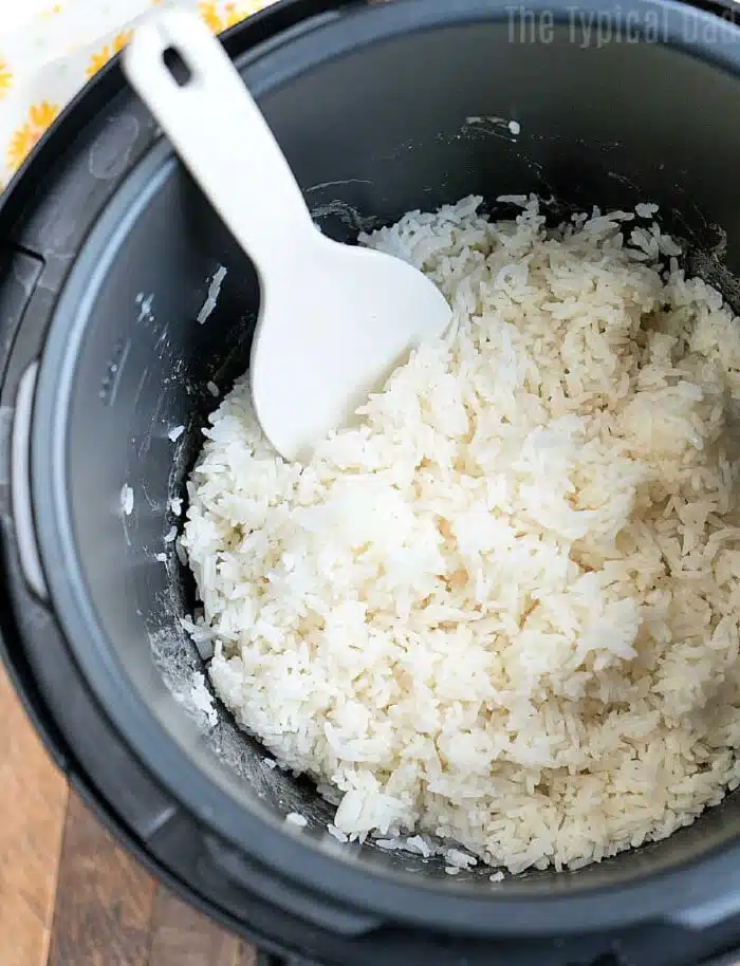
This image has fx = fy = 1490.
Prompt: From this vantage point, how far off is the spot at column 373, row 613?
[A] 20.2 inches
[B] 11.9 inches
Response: [A] 20.2 inches

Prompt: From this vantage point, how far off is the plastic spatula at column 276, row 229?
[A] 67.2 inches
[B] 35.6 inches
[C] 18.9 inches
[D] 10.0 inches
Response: [C] 18.9 inches

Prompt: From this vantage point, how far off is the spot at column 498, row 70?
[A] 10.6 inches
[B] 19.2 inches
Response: [B] 19.2 inches

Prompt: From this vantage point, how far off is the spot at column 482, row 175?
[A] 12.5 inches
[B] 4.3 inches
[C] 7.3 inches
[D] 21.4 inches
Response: [D] 21.4 inches

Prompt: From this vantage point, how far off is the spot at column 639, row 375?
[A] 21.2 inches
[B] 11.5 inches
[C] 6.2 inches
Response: [A] 21.2 inches

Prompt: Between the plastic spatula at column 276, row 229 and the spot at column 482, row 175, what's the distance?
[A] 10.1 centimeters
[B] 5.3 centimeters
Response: [A] 10.1 centimeters

